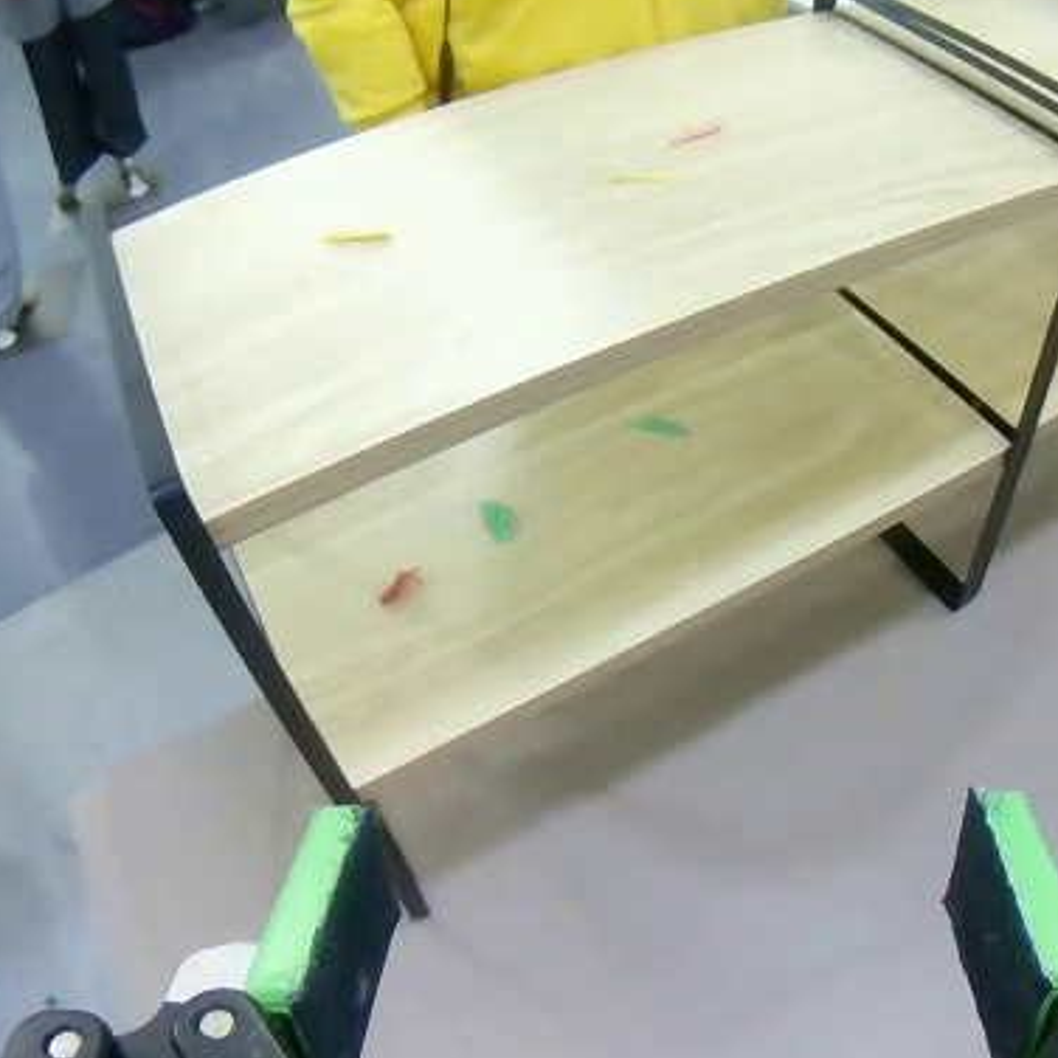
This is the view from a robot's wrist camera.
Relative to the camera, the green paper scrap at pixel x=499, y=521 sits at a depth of 52.4 cm.
